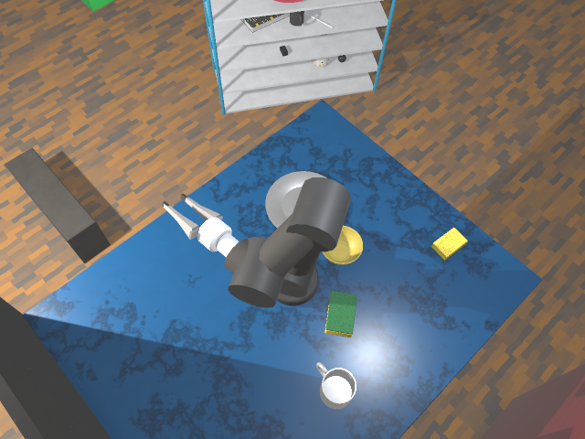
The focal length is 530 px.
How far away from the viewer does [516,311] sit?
2.264 metres

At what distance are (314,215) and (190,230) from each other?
1.004ft

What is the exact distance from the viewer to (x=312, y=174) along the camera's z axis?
5.338ft

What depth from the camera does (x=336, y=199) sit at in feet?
3.527

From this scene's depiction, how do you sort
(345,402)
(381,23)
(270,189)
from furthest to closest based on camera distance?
(381,23) → (270,189) → (345,402)

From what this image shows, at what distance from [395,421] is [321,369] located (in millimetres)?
217

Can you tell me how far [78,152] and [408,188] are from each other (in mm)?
1729

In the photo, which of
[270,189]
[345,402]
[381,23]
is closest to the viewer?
[345,402]

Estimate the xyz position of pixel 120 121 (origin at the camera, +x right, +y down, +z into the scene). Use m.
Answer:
(-0.875, -0.499, 2.709)

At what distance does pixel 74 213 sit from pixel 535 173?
214.1 cm

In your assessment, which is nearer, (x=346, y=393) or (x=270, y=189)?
(x=346, y=393)

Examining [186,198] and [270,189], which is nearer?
[186,198]

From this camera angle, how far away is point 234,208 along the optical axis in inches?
62.20

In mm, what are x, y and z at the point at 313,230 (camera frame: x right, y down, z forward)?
(42, 23, 1050)

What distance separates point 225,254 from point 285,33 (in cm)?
154.1

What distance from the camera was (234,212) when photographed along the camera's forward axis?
1.572m

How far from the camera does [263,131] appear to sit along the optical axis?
269.9 cm

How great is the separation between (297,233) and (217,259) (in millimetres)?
480

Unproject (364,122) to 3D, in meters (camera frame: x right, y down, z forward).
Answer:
(0.370, -0.502, 2.742)

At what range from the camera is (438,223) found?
61.79 inches

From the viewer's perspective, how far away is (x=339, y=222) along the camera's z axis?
1.071 metres

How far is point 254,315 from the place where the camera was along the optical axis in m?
1.423
